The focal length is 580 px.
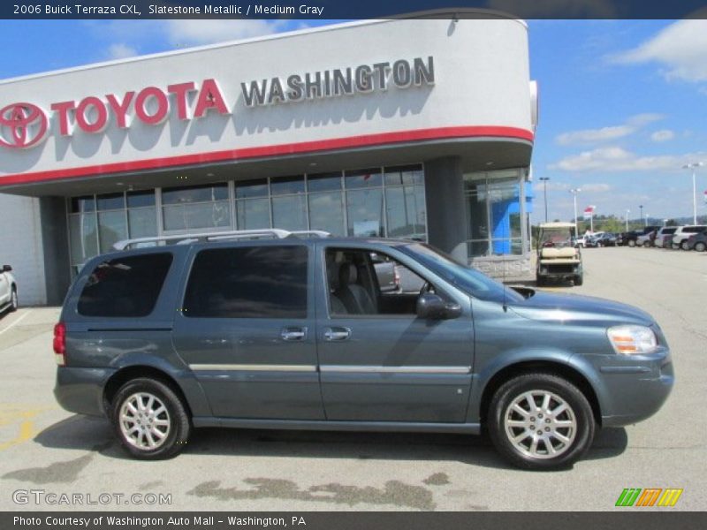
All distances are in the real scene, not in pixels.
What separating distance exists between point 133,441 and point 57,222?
17.6 m

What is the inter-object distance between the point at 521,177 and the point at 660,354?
16.3 metres

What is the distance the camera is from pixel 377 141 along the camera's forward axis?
564 inches

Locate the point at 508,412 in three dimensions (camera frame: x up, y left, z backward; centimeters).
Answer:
(-108, -114, -424)

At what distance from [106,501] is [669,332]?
28.7 feet

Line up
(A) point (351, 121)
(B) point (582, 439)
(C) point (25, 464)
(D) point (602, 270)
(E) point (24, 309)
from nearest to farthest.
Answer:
(B) point (582, 439) → (C) point (25, 464) → (A) point (351, 121) → (E) point (24, 309) → (D) point (602, 270)

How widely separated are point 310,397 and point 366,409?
449mm

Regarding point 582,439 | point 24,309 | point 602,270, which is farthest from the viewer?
point 602,270

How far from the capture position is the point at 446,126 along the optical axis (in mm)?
13922

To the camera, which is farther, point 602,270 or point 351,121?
point 602,270

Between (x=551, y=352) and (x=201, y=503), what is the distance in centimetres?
268

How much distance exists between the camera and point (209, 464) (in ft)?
15.4

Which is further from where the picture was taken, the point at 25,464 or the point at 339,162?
the point at 339,162

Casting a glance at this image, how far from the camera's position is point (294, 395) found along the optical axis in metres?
4.57

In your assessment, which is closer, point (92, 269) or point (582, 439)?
point (582, 439)

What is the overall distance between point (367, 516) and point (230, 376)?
1.65 metres

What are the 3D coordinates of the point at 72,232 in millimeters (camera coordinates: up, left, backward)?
(1139, 9904, -20328)

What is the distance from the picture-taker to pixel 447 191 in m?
15.9

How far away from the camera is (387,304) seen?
17.8ft

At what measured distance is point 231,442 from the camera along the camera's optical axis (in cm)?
523

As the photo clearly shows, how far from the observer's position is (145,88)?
16.0 metres

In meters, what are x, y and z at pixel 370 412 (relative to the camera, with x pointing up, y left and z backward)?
(-1.15, -0.13, -4.46)

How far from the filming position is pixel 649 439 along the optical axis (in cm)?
479
